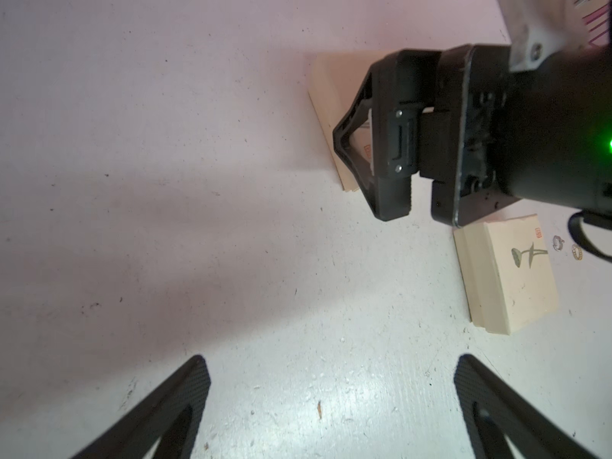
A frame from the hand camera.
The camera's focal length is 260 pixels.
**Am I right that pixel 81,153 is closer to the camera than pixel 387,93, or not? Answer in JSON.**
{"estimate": false}

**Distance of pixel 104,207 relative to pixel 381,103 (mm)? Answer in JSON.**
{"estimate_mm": 147}

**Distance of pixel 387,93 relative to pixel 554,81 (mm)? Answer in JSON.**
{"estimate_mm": 62}

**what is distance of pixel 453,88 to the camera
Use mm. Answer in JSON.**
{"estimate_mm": 93}

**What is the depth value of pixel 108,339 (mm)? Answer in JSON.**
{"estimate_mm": 138}

